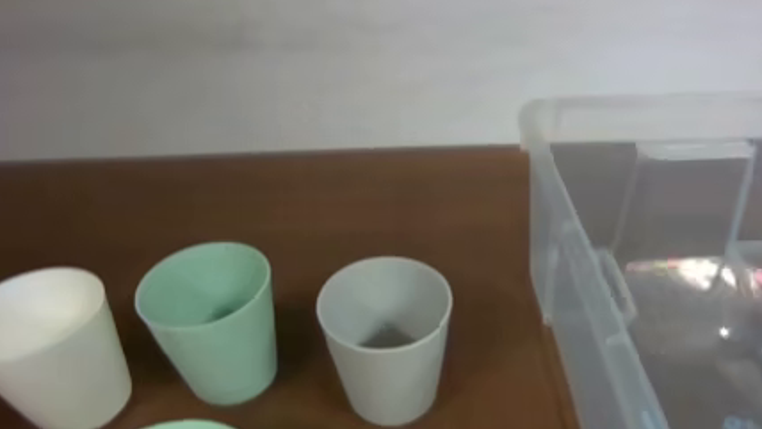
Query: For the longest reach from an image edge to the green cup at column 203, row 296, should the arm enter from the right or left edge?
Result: Right.
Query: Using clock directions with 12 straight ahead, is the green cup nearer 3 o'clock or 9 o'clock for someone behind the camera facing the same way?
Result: 9 o'clock.
